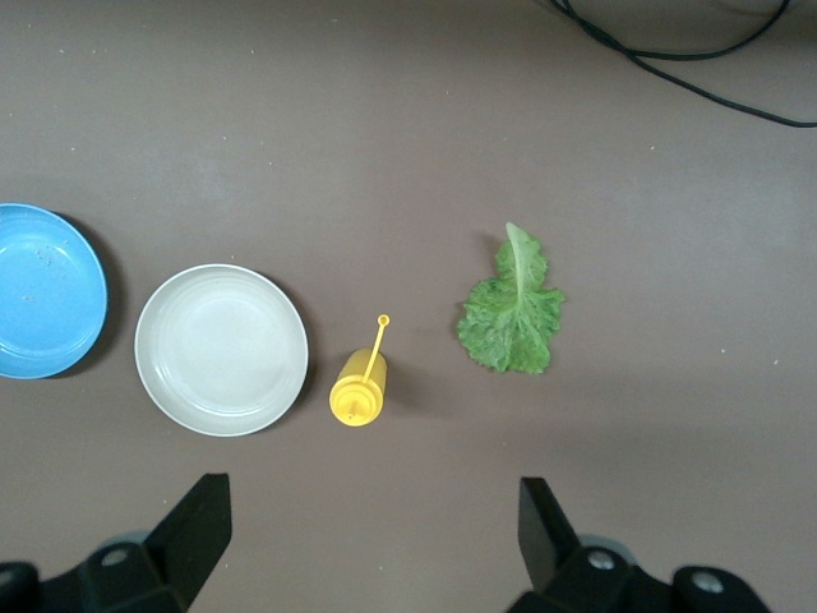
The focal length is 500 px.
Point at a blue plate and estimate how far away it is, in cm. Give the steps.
Location: (52, 277)
Edges: (53, 215), (53, 374)
Size in the image = 374 - 215 = 159 px
Real size ~ 18.2 cm
Depth = focal length * real size / size in the image = 500 * 18.2 / 159 = 57.2 cm
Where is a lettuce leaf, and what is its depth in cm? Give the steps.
Location: (508, 322)
Edges: (496, 369), (533, 236)
Size in the image = sqrt((533 - 496)**2 + (369 - 236)**2) = 138 px
Real size ~ 15.5 cm
Depth = focal length * real size / size in the image = 500 * 15.5 / 138 = 56.2 cm
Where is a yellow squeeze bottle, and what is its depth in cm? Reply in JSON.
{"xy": [355, 396], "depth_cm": 43.1}
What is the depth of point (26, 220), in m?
0.55
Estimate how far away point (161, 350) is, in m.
0.57
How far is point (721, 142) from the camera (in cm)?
55.1
